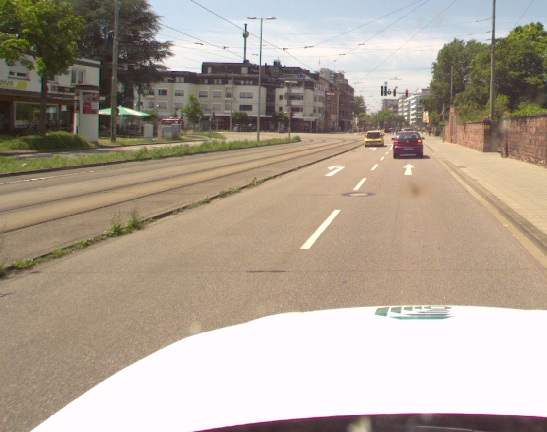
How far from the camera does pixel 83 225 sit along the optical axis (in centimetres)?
831

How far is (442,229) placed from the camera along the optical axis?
22.2 ft

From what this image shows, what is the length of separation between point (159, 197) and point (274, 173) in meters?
5.99

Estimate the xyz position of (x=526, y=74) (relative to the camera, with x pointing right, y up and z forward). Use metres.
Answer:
(26.12, 14.15, 43.07)

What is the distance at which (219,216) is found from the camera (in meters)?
8.87

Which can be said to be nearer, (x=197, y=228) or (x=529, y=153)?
(x=197, y=228)

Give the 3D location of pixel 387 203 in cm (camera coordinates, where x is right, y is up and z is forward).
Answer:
(231, 21, 940)

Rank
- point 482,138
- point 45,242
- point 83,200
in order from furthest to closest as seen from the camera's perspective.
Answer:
point 482,138
point 83,200
point 45,242

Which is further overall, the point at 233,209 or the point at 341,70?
the point at 341,70

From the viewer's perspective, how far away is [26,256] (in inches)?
257

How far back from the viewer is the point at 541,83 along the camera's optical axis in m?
40.7

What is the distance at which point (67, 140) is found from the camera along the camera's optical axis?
3327 cm

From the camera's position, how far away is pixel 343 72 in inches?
1316

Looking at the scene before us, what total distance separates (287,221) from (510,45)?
4640 centimetres

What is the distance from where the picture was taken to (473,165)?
1654 cm

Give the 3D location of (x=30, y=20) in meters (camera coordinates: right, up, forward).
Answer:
(-11.65, 9.82, 26.49)

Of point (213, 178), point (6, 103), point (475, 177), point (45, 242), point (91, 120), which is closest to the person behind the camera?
point (45, 242)

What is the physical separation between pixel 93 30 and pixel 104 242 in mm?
54027

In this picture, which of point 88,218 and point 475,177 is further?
point 475,177

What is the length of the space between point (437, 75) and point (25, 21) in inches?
1899

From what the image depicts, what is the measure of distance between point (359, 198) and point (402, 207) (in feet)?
4.92

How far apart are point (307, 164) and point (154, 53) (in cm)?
4557

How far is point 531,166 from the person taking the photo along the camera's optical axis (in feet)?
50.1
